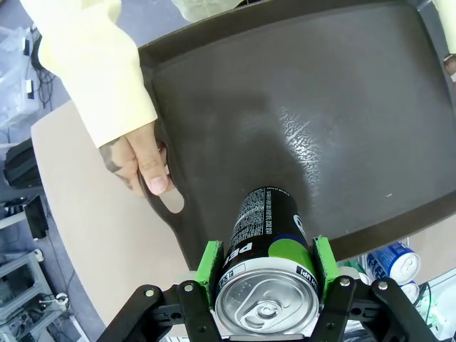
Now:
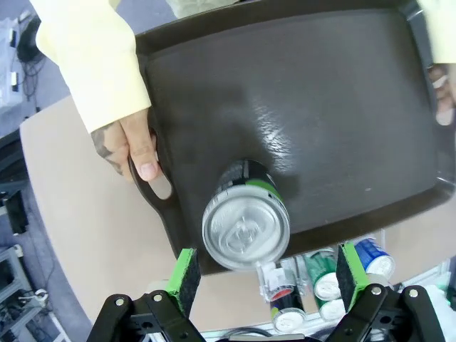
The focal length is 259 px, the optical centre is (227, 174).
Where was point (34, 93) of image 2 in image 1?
[50, 100]
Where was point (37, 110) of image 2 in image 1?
hidden
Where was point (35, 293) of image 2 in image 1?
[55, 297]
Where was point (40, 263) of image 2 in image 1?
[61, 268]
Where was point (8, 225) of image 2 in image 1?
[28, 230]
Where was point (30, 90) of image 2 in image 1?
[45, 97]
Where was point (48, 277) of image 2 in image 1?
[69, 281]
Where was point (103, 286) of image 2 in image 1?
[116, 288]
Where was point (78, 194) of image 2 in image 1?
[89, 195]
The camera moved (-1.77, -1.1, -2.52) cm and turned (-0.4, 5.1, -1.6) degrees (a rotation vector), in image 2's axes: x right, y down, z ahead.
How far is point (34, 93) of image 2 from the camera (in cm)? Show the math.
Same point in image 1: (50, 100)
Lens distortion: too large to triangulate
Depth by eye ~ 139.0 cm
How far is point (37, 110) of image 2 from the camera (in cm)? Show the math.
Same point in image 1: hidden, so can't triangulate
Depth by eye ~ 140.5 cm
